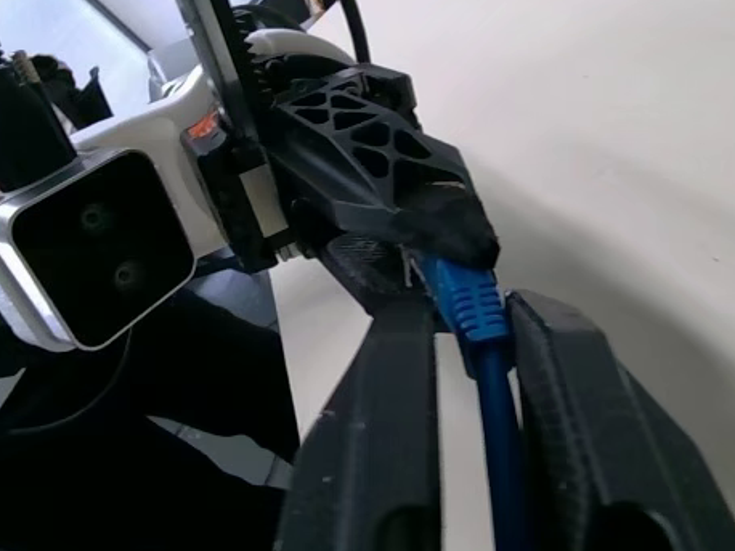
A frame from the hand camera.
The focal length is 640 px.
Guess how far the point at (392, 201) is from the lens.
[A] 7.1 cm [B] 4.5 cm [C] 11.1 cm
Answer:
C
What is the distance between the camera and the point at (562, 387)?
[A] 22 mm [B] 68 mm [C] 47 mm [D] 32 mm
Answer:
B
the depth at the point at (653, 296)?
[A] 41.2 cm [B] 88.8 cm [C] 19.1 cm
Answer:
C
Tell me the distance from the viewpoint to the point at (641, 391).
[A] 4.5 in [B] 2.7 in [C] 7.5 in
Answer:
B
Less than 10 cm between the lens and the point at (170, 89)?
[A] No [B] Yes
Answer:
A
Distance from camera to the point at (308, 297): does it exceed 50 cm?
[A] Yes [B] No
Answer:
B
